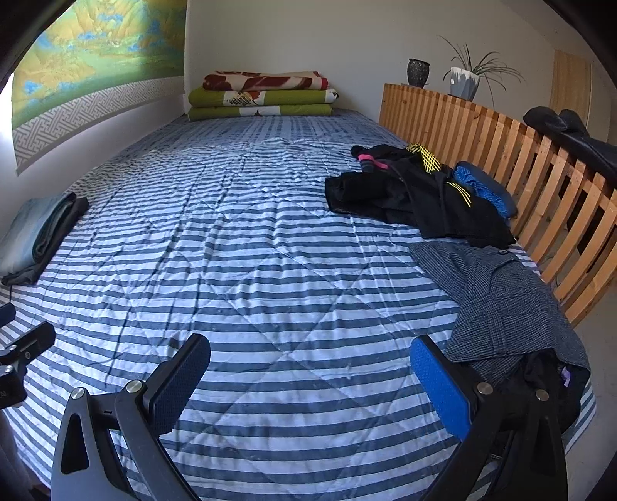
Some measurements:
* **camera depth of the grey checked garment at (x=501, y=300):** 20.1 cm
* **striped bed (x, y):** (x=250, y=250)
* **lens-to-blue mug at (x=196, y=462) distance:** No blue mug in this image
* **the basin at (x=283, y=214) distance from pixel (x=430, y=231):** Not in frame
